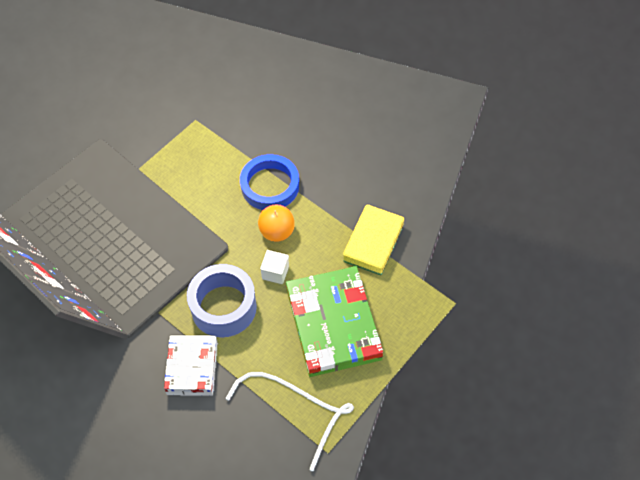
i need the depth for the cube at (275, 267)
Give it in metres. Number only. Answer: 1.37
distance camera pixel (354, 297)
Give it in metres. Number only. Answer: 1.35
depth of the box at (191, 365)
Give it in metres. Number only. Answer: 1.30
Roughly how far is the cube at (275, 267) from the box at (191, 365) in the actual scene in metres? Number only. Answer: 0.20
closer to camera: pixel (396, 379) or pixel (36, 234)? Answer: pixel (36, 234)
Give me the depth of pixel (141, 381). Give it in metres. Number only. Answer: 1.32
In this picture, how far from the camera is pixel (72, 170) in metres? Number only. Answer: 1.50
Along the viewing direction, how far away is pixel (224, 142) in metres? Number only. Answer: 1.54
